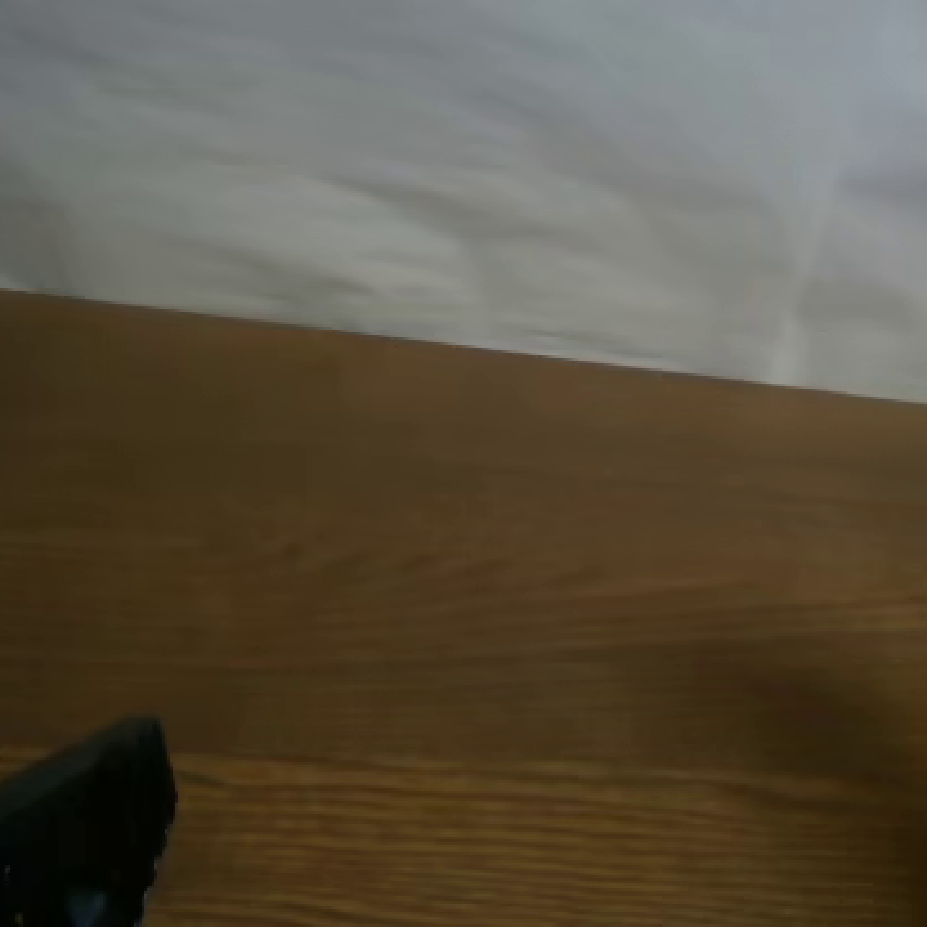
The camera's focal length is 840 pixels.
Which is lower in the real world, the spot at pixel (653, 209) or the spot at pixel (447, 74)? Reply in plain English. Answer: Of the spot at pixel (653, 209) and the spot at pixel (447, 74), the spot at pixel (653, 209) is lower.
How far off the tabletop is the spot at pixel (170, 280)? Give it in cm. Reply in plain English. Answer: Relative to the tabletop, the height of the spot at pixel (170, 280) is 2.3 centimeters.
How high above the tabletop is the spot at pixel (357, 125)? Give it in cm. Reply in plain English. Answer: The spot at pixel (357, 125) is 14.7 centimeters above the tabletop.
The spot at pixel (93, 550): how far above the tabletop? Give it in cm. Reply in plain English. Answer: Measured up from the tabletop, the spot at pixel (93, 550) is at 0.0 centimeters.
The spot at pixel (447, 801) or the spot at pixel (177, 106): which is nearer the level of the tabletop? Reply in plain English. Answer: Of the spot at pixel (447, 801) and the spot at pixel (177, 106), the spot at pixel (447, 801) is lower.
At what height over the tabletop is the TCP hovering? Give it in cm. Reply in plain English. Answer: To bring its tips level with the tabletop, the hand must descend 17.2 centimeters.
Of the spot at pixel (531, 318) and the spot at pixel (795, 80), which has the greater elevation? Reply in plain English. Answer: The one that's higher is the spot at pixel (795, 80).
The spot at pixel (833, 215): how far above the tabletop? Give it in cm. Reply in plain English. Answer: Relative to the tabletop, the height of the spot at pixel (833, 215) is 13.8 centimeters.
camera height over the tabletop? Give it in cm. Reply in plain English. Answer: The lens's height over the tabletop is 25.0 centimeters.
